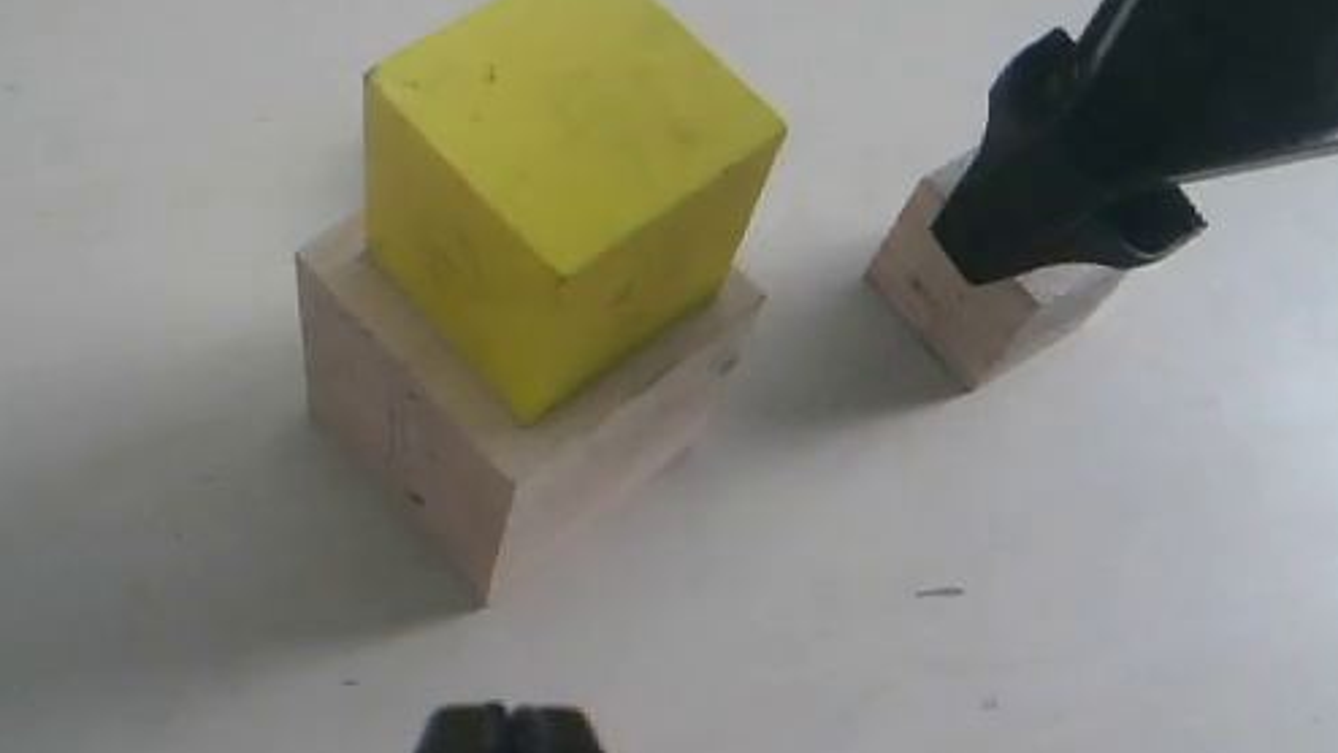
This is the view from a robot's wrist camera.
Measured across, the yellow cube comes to 0.081 m.
